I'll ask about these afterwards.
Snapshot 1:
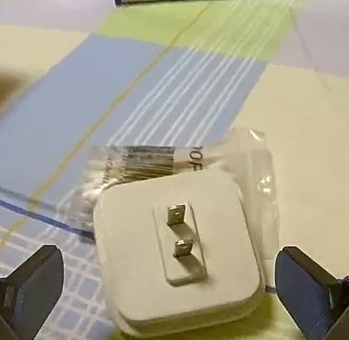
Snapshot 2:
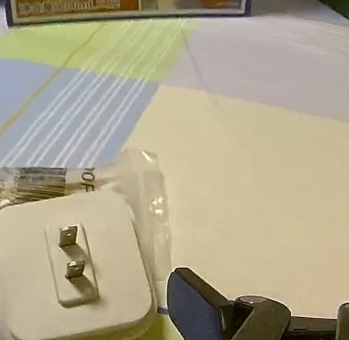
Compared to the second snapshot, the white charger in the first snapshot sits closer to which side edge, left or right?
Right.

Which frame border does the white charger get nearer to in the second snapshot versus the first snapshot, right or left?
Left.

